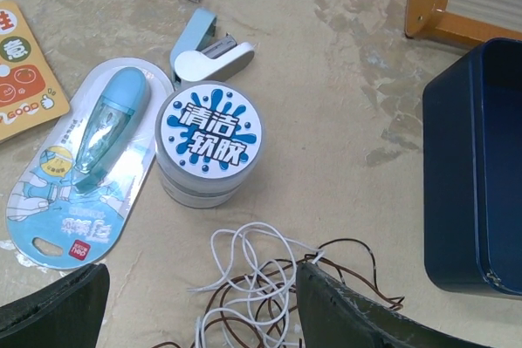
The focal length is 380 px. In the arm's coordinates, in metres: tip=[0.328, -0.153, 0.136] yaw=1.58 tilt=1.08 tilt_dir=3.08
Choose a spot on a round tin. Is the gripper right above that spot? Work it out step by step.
Round tin: pixel (208, 124)
Where the gripper would land: (186, 285)
Gap right in the image ≈ 0.007 m
Gap up in the image ≈ 0.089 m
Image right, in the arm's axes = (cos(yaw), sin(yaw)) = (cos(1.58), sin(1.58)) = (-0.009, 1.000)
Image up, in the arm's axes = (-sin(yaw), cos(yaw)) = (-1.000, -0.009)
Move = gap right · image right + gap up · image up = 0.007 · (-0.009, 1.000) + 0.089 · (-1.000, -0.009) = (-0.089, 0.006) m
New position = tip + move = (0.328, -0.153) + (-0.089, 0.006) = (0.239, -0.147) m
Length of the move = √((-0.089)² + 0.006²) = 0.089 m
Lined up (within 0.02 m)? 0.089 ≥ 0.02, so no
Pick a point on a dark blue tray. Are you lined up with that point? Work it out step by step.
Dark blue tray: pixel (504, 102)
Where the gripper would land: (186, 285)
Gap right in the image ≈ 0.276 m
Gap up in the image ≈ 0.159 m
Image right, in the arm's axes = (cos(yaw), sin(yaw)) = (cos(1.58), sin(1.58)) = (-0.009, 1.000)
Image up, in the arm's axes = (-sin(yaw), cos(yaw)) = (-1.000, -0.009)
Move = gap right · image right + gap up · image up = 0.276 · (-0.009, 1.000) + 0.159 · (-1.000, -0.009) = (-0.161, 0.275) m
New position = tip + move = (0.328, -0.153) + (-0.161, 0.275) = (0.167, 0.122) m
Length of the move = √((-0.161)² + 0.275²) = 0.319 m
Lined up (within 0.02 m)? 0.319 ≥ 0.02, so no
